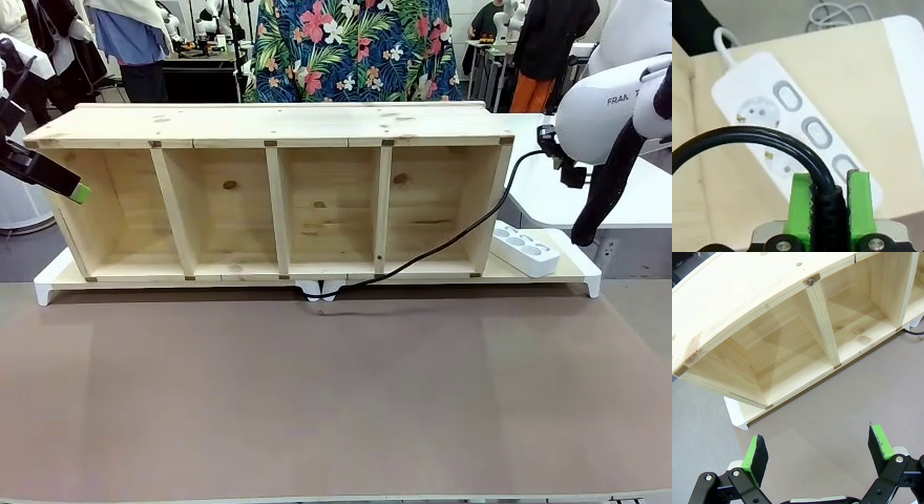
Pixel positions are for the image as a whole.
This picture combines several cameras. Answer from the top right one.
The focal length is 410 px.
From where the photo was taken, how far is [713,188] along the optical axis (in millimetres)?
385

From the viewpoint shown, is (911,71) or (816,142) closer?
(816,142)

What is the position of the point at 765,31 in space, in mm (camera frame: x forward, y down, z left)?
(1447, -339, 119)

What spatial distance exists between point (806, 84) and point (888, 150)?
101 mm

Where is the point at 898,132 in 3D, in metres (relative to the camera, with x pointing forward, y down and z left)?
(0.384, 0.007, -0.096)

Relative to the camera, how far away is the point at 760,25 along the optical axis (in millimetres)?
1454

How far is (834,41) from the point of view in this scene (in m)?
0.407

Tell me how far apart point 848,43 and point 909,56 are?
0.209ft

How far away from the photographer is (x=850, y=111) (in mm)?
391

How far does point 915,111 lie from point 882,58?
0.063 m

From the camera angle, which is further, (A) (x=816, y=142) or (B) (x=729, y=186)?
(B) (x=729, y=186)

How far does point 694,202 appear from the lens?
345 mm

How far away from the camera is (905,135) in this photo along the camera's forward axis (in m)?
0.383

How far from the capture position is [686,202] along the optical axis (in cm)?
32.5

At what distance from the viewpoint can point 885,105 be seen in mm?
391

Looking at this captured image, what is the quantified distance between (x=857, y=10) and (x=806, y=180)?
1.392 metres

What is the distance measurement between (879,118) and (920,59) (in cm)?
7.6

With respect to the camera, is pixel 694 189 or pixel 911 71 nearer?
pixel 694 189

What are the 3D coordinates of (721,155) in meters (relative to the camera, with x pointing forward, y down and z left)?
(0.392, 0.028, 0.074)

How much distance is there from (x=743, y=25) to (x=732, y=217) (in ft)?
3.860

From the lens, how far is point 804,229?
11.6cm
